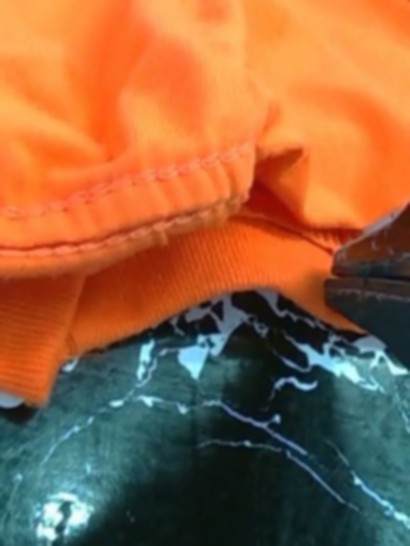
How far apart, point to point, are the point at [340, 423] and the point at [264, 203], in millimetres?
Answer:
46
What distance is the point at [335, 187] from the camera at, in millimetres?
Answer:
152
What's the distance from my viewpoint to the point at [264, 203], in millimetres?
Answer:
141
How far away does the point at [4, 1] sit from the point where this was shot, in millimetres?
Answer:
139
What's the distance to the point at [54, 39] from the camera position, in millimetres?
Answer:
136
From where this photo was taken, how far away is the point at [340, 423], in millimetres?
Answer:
141
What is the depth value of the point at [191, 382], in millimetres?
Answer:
134
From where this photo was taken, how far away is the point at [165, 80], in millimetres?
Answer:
118
